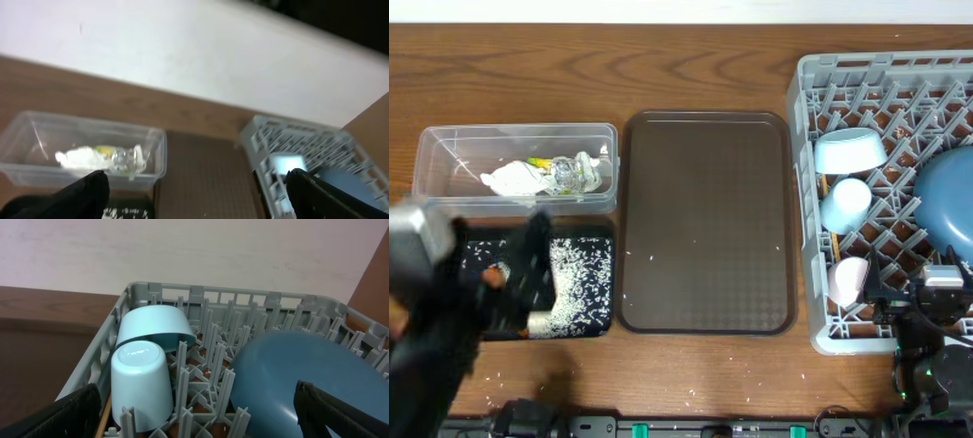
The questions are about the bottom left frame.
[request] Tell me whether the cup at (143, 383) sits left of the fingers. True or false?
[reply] true
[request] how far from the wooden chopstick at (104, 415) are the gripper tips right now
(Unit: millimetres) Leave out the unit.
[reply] 189
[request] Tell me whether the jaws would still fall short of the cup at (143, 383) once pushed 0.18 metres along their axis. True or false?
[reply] false
